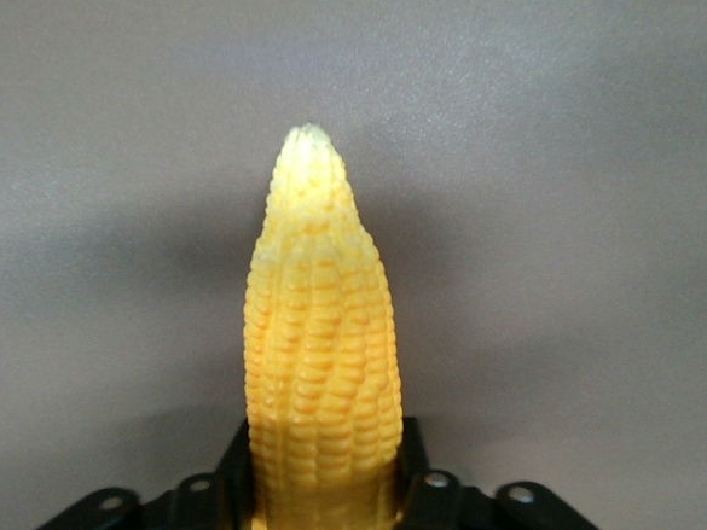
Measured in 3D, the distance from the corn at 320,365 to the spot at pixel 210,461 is 8 centimetres.
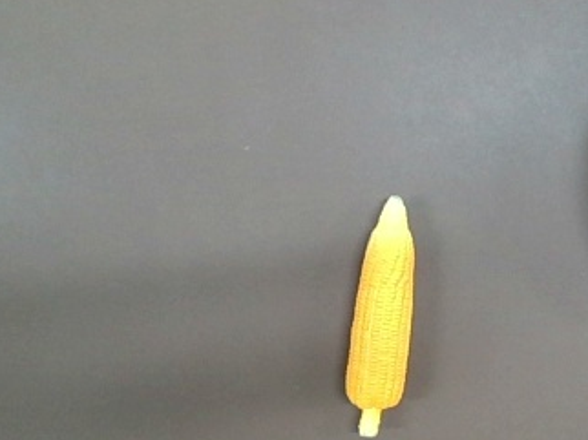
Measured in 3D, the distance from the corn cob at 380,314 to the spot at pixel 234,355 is 15 centimetres.
